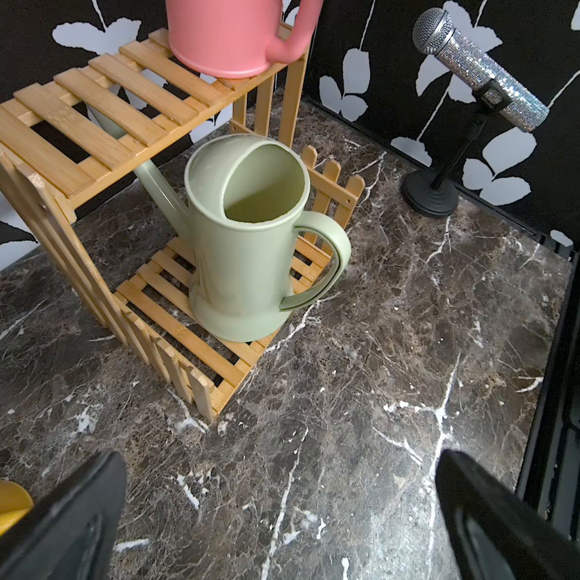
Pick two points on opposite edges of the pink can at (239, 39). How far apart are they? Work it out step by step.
Actual size ≈ 11.6 cm
Edge pixels: (168, 39), (311, 39)
Size in pixels = 311 - 168 = 143 px
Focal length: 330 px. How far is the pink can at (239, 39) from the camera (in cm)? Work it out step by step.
Depth = focal length * actual size / size in pixels = 330 * 11.6 / 143 = 26.8 cm
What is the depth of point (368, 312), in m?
0.501
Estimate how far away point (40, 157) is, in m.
0.203
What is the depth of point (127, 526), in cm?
33.9
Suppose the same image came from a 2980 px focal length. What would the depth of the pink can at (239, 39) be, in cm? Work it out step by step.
Depth = focal length * actual size / size in pixels = 2980 * 11.6 / 143 = 241.7 cm
